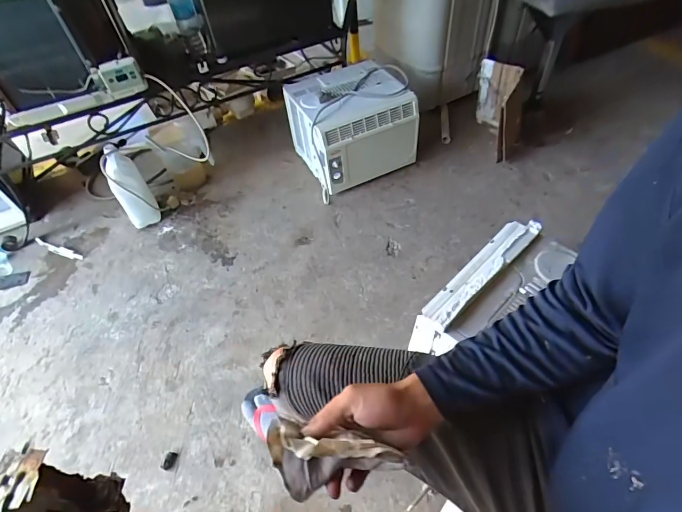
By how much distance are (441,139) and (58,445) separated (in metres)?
1.69

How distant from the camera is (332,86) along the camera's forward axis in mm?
1488

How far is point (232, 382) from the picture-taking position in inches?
43.92

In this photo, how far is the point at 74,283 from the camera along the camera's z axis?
4.495 ft

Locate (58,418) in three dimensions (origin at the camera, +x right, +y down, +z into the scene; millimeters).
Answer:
(-790, 455, 1102)

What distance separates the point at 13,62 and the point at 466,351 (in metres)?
1.40

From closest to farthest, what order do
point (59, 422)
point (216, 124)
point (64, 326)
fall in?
point (59, 422) → point (64, 326) → point (216, 124)

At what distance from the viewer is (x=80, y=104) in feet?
4.00

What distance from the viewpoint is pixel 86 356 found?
1214 mm

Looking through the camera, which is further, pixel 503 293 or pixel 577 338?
pixel 503 293

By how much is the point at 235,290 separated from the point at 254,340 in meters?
0.19

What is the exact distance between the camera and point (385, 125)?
1.43m

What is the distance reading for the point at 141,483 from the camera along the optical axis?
980 mm

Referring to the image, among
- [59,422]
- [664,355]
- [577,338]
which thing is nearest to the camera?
[664,355]

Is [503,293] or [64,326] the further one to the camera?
[64,326]

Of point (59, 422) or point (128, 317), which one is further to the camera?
point (128, 317)

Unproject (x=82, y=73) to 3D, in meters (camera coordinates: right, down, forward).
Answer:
(-0.781, -0.551, 1.191)

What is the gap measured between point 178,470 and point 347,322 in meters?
0.59

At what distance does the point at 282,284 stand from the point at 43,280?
0.87 metres

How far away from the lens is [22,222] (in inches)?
60.83

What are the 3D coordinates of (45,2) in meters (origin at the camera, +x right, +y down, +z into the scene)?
(-0.788, -0.673, 1.050)

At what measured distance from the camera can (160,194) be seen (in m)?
1.65

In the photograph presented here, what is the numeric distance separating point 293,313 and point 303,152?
0.71 metres
